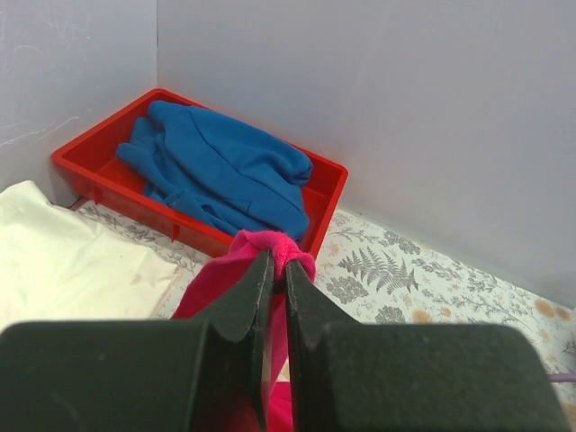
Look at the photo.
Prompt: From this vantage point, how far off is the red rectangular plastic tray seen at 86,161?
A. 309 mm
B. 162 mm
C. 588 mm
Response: C. 588 mm

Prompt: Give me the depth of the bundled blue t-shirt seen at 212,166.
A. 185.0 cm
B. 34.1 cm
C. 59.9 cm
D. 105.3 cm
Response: C. 59.9 cm

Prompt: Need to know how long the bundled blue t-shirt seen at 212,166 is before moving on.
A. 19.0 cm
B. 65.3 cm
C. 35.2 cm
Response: C. 35.2 cm

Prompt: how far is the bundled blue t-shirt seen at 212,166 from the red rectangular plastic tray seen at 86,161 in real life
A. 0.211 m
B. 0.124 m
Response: A. 0.211 m

